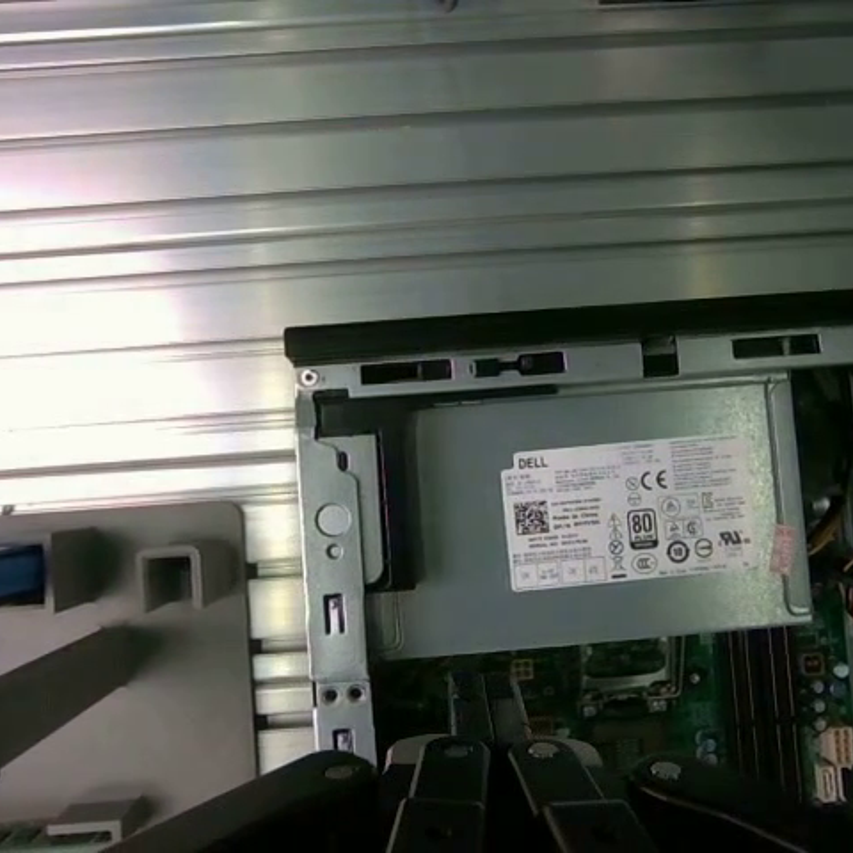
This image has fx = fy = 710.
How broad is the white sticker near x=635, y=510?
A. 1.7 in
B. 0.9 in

A

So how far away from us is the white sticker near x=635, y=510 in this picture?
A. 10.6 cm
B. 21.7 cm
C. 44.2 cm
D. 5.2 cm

B

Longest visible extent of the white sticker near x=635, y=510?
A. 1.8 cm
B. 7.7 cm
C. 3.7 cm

B

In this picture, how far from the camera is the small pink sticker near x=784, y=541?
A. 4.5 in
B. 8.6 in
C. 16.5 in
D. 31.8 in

B

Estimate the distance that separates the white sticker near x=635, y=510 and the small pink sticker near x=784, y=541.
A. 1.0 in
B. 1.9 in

B

